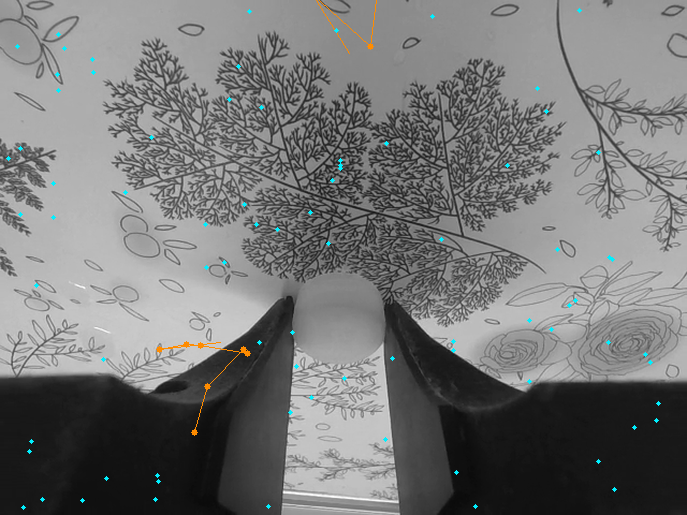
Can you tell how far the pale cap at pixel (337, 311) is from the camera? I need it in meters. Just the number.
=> 0.133
